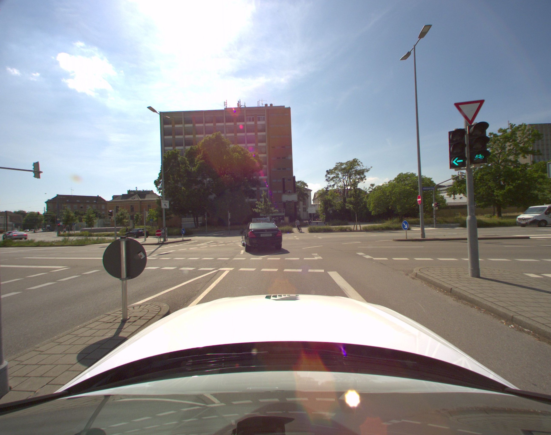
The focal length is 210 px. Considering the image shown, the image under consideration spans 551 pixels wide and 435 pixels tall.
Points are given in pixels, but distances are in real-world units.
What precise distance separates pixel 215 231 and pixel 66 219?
1575 inches

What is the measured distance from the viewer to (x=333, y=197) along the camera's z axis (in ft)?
217

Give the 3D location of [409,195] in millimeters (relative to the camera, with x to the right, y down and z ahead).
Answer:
(18162, -2804, 28675)

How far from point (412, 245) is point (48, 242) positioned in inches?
1483

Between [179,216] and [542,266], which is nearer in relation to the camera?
[542,266]

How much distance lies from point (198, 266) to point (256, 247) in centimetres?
322

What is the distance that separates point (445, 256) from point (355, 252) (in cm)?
297

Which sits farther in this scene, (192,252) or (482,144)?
(192,252)

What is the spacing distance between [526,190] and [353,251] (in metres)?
37.4

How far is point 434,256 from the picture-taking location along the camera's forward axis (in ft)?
23.8

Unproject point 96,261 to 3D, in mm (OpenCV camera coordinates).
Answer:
(-8096, 2001, 9133)

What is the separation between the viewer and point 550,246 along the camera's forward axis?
8448 millimetres

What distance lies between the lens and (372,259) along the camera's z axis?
279 inches

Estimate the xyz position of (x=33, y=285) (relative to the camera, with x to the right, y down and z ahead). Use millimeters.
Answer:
(-6722, 1872, 5636)

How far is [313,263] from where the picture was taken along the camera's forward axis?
6783mm

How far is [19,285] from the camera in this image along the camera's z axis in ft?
18.7

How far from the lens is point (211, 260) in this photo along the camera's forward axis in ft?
26.8

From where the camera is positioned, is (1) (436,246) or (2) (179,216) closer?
(1) (436,246)

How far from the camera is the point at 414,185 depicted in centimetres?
3018

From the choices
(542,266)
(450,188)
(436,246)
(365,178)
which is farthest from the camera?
(365,178)

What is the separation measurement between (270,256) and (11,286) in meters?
7.53

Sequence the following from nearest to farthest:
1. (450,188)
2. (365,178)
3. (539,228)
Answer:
(539,228), (450,188), (365,178)

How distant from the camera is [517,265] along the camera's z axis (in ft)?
18.3
